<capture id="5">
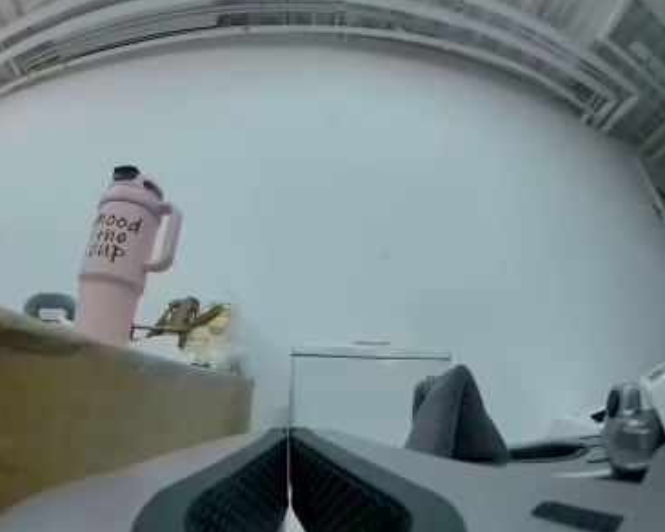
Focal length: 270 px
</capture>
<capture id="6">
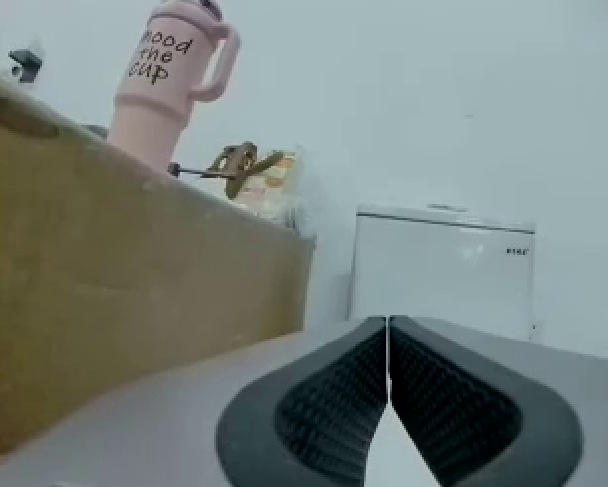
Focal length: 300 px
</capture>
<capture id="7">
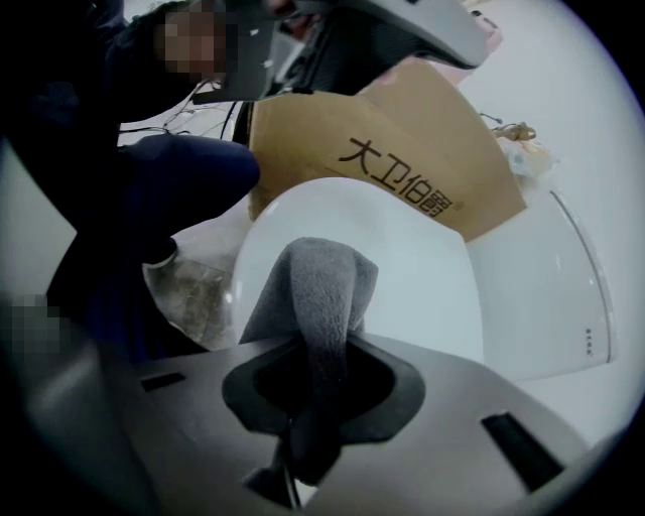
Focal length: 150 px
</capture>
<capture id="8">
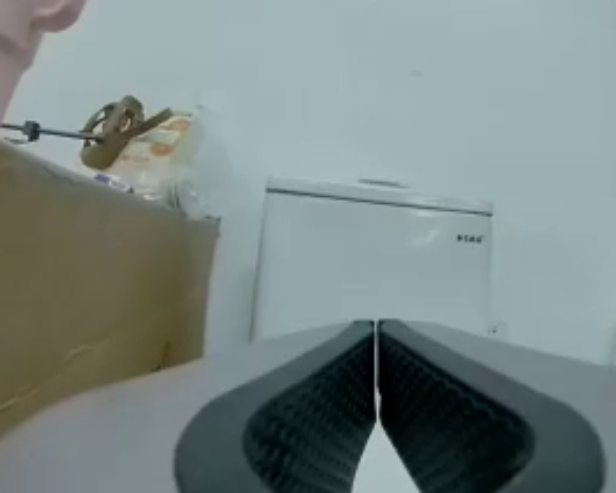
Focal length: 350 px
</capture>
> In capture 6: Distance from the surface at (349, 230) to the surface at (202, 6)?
About 56.7 cm apart.
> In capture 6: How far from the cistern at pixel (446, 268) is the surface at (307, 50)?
About 73.5 cm, straight-line.
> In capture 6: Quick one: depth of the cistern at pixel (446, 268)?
Looks like 49.9 cm.
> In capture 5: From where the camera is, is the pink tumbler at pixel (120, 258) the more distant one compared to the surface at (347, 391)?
no
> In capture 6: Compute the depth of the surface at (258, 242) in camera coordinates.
About 31.6 cm.
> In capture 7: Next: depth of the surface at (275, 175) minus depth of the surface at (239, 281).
25.6 cm more distance.
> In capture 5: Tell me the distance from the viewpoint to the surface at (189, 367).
I'd say 19.4 cm.
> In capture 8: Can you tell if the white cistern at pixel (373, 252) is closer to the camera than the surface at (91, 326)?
no
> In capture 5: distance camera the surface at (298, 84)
Roughly 126.4 cm from the viewpoint.
